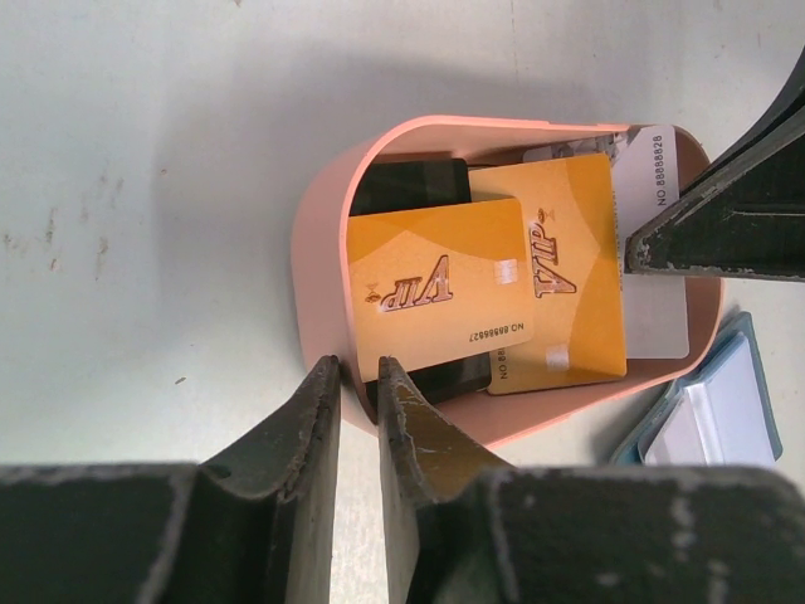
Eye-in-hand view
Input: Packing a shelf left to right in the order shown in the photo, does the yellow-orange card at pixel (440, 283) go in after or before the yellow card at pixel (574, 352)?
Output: before
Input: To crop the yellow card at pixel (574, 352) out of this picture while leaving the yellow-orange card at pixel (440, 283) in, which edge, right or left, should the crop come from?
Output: right
